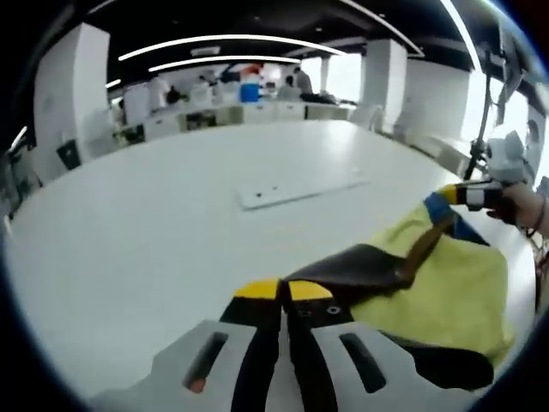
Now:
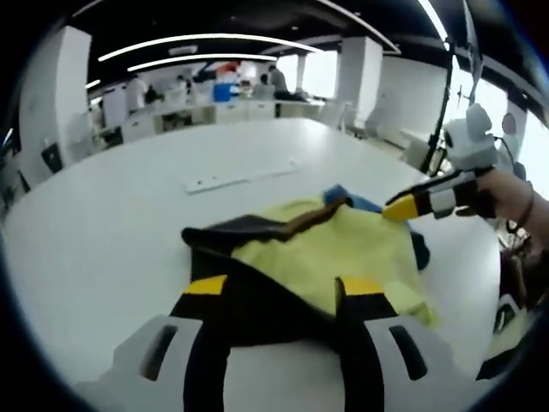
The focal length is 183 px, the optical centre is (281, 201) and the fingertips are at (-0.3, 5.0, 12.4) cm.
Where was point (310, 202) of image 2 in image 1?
[415, 223]
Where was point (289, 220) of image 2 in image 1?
[406, 254]
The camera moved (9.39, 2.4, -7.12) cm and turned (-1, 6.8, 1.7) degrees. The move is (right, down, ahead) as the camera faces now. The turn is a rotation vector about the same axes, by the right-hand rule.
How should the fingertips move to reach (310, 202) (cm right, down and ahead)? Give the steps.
Match in image 1: (415, 223)
Lens distortion: too large to triangulate
Depth by eye ~ 30.0 cm
Right of the camera = (x - centre x) * depth / focal length = (310 - 281) * 30.0 / 183 = 4.8 cm
Down from the camera = (y - centre y) * depth / focal length = (202 - 201) * 30.0 / 183 = 0.2 cm
Offset = (right, down, depth) - fingertips = (4.8, 0.2, 30.0) - (-0.3, 5.0, 12.4) = (5.1, -4.8, 17.6) cm
Would the fingertips close on that exact spot? no
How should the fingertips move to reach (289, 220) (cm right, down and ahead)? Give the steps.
Match in image 1: (406, 254)
Lens distortion: too large to triangulate
Depth by eye ~ 26.1 cm
Right of the camera = (x - centre x) * depth / focal length = (289 - 281) * 26.1 / 183 = 1.1 cm
Down from the camera = (y - centre y) * depth / focal length = (220 - 201) * 26.1 / 183 = 2.7 cm
Offset = (right, down, depth) - fingertips = (1.1, 2.7, 26.1) - (-0.3, 5.0, 12.4) = (1.4, -2.3, 13.7) cm
Would the fingertips close on that exact spot? no
